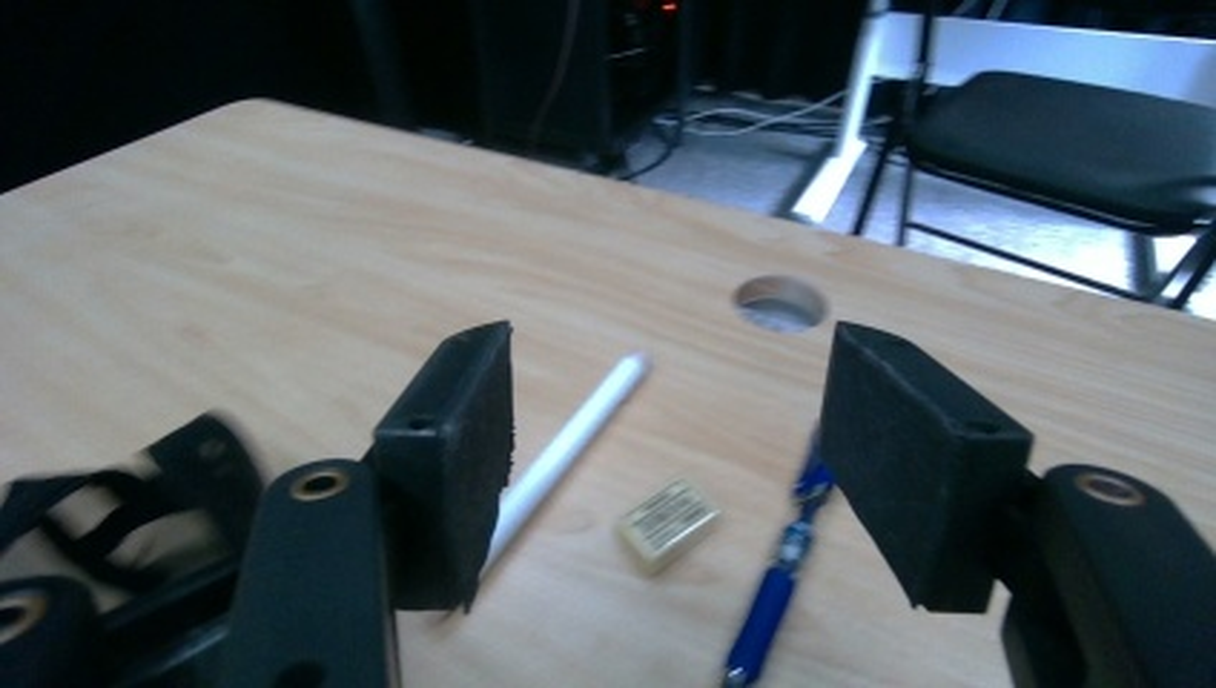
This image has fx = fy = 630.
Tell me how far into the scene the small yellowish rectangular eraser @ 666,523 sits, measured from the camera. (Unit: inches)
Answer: 8.9 in
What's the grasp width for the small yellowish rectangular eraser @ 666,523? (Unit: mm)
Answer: 22 mm
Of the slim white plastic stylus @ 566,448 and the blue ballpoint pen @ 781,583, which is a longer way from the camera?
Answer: the slim white plastic stylus
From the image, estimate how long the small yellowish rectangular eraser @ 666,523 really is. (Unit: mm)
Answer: 34 mm
